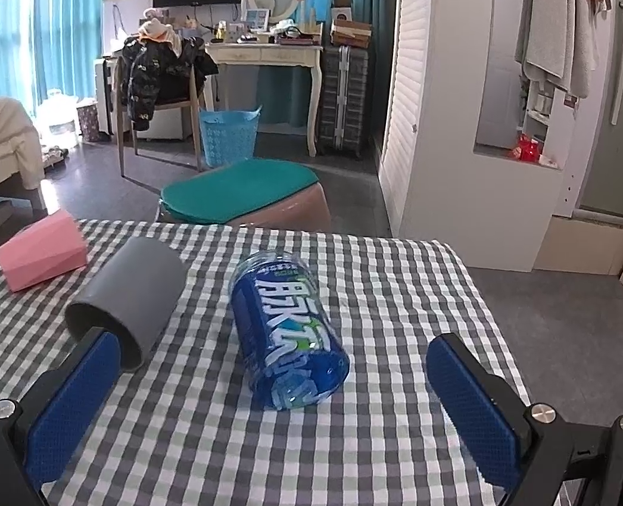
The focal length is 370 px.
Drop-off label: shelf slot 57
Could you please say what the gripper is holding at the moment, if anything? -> It isn't holding anything.
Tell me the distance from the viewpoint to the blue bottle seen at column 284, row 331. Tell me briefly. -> 22.5cm from the camera.
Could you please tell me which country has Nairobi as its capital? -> Nairobi is the capital of Kenya.
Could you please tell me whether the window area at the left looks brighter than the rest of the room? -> Yes, the curtained area at the left is noticeably brighter than the rest of the room.
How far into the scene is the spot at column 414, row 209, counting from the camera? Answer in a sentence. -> That's 123.5cm.
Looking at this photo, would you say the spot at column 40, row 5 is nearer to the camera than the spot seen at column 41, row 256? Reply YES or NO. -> NO
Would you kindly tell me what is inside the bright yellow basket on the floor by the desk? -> The basket is blue, not yellow.
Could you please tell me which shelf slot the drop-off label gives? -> Shelf slot 57
